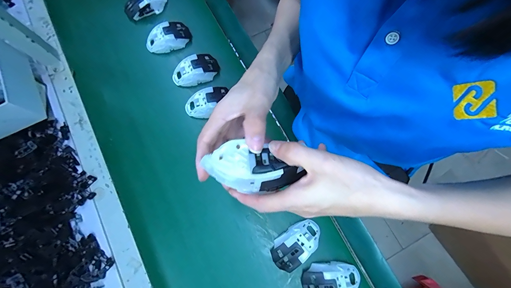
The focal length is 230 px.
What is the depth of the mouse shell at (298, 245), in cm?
48.9
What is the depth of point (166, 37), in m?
0.585
